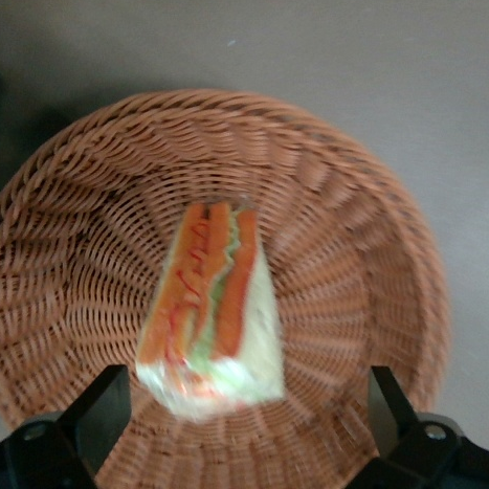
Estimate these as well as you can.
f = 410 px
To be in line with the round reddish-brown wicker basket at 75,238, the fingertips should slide 5 inches to the left.
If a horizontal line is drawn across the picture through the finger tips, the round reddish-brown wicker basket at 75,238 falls above it.
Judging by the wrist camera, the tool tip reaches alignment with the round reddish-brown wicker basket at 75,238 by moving up.
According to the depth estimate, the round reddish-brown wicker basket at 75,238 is 11 inches from the camera.
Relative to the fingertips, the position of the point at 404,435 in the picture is lower.
